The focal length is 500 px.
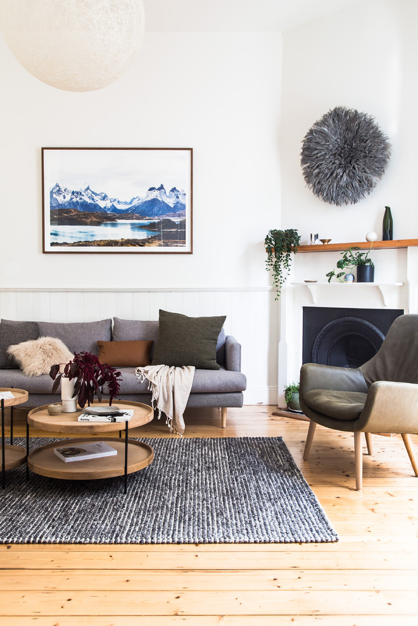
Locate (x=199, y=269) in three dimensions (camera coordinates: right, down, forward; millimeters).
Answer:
(-94, -417, 4855)

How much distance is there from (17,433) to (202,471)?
1637 millimetres

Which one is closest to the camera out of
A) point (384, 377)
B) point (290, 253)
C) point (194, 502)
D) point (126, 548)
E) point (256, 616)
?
point (256, 616)

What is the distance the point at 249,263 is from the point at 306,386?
1.79 m

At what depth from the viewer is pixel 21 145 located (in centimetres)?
474

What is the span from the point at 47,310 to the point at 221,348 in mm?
1719

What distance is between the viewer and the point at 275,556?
6.98 feet

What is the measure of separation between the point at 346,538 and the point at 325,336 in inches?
100

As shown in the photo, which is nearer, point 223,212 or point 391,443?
point 391,443

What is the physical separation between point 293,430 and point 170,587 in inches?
88.8

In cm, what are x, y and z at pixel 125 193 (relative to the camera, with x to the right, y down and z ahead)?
(-80, -114, 479)

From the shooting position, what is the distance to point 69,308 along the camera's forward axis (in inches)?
189

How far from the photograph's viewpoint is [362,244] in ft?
13.8

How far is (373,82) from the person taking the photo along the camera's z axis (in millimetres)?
4309

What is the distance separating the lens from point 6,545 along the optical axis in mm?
2221

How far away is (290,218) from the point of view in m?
4.80

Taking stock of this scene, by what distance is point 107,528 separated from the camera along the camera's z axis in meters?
2.35

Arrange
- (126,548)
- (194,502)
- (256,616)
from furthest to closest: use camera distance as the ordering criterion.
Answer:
(194,502)
(126,548)
(256,616)

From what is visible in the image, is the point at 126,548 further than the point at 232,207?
No

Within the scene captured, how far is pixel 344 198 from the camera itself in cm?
438

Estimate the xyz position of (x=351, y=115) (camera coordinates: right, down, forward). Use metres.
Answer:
(1.21, -1.67, 4.27)

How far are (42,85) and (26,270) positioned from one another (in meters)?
1.73
